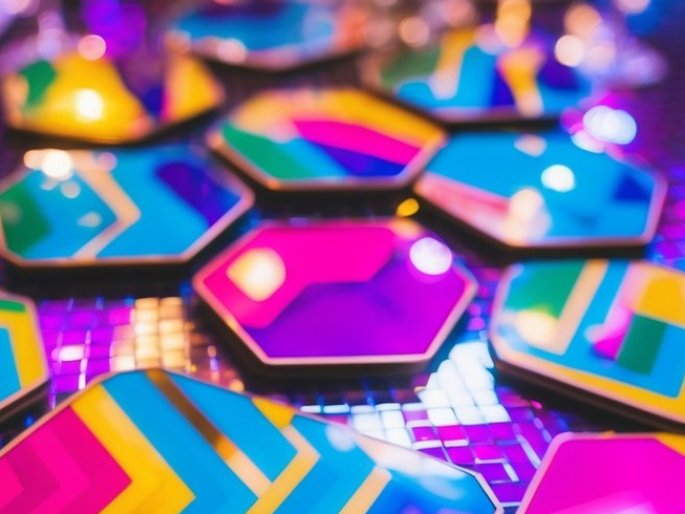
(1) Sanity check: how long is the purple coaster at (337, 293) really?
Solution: 9.8cm
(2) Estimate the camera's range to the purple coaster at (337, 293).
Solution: 44.0cm
